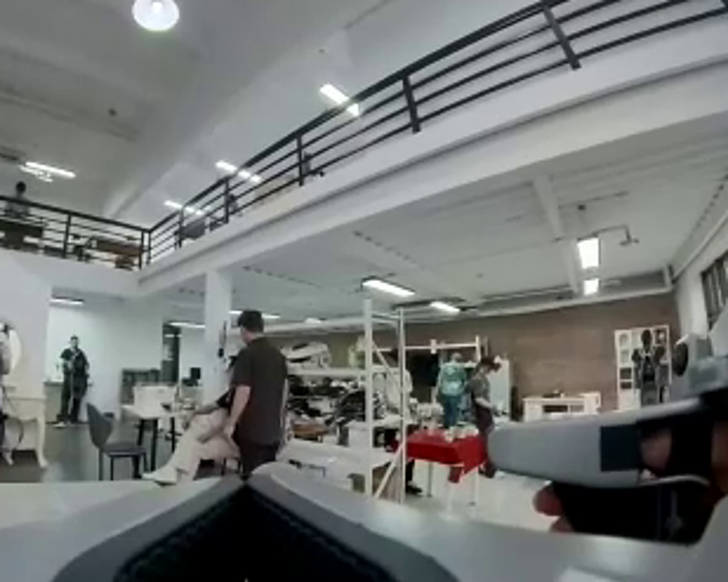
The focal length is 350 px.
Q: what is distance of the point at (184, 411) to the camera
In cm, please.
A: 270.3
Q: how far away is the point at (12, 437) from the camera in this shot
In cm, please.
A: 214.9
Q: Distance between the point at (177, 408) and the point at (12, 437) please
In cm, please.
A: 184.6
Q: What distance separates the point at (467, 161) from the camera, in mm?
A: 2568
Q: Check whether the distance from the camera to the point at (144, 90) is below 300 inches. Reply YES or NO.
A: YES
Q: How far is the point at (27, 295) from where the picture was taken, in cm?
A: 261.5
